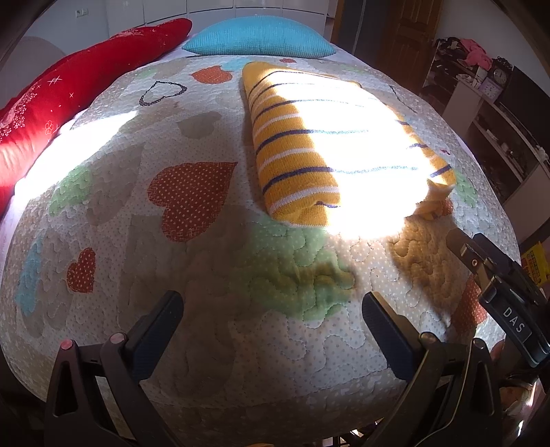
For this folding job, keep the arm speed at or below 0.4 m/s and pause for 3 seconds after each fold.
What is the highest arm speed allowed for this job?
The highest arm speed allowed is 0.4 m/s.
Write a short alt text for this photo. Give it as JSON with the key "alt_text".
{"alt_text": "A robot gripper over a bed with a heart-patterned quilted cover, a striped yellow and white cloth item, and red and blue pillows."}
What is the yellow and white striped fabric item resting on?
The striped fabric item is resting on the quilted bedspread.
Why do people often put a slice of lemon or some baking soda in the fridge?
They do it to help reduce unpleasant smells inside the fridge.
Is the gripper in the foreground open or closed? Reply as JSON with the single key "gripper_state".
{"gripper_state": "open"}
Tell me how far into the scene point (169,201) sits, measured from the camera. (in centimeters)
17.9 cm.
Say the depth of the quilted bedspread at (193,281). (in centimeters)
14.0 cm.
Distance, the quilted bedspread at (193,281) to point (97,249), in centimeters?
10.7 cm.
